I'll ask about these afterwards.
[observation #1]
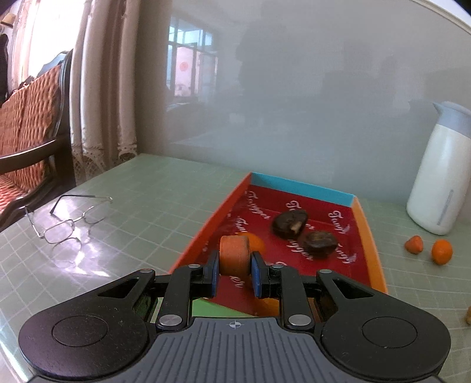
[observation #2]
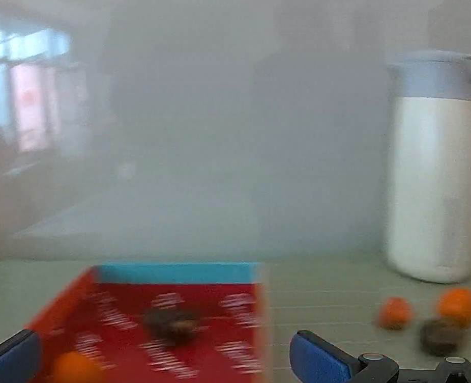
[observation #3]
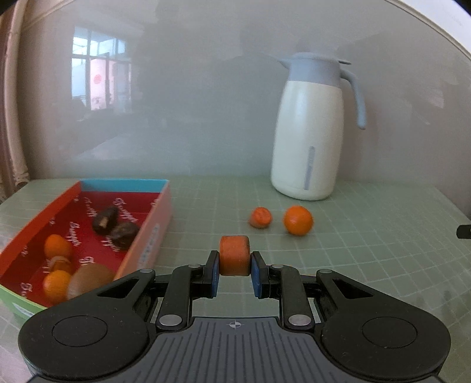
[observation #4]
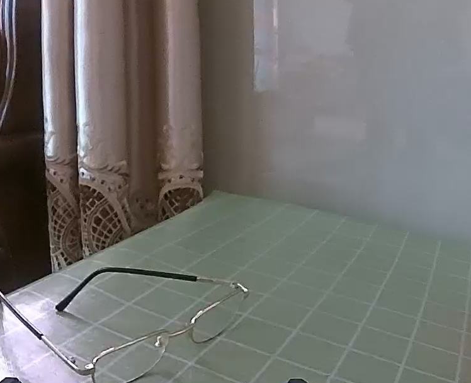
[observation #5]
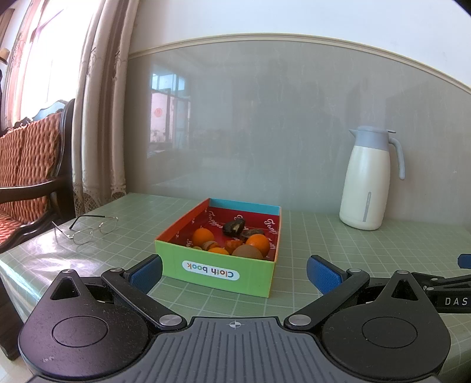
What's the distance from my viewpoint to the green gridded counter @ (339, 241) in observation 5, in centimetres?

About 44.0 cm.

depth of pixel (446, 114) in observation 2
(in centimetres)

About 37.5 cm.

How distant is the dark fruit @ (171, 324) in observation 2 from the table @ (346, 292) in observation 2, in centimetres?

About 20.5 cm.

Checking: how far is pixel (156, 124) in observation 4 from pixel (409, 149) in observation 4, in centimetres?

About 32.0 cm.

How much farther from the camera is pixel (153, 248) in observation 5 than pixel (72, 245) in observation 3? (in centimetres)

13.3 cm.

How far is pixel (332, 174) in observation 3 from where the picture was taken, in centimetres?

About 37.3 cm.

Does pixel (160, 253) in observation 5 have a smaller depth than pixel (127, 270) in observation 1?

No.

